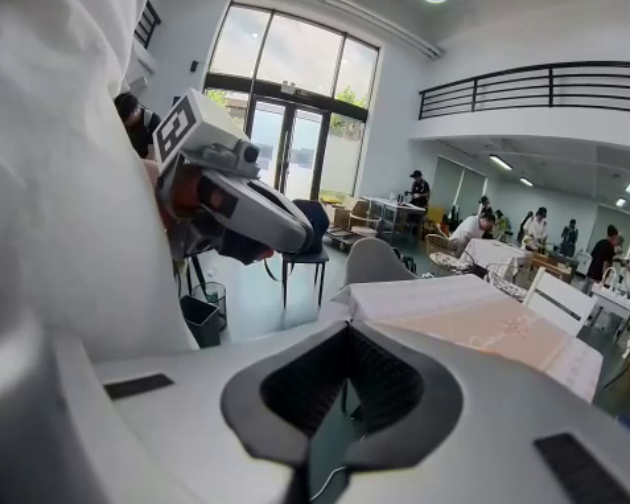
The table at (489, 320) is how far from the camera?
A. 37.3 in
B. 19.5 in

B

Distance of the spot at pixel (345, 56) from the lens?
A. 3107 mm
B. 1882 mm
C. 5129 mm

A

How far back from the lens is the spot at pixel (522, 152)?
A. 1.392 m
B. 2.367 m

B

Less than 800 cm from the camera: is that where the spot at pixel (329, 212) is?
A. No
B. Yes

B

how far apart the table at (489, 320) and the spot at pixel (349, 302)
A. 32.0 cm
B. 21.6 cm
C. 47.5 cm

C

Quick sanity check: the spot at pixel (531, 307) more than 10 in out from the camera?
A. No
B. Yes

B

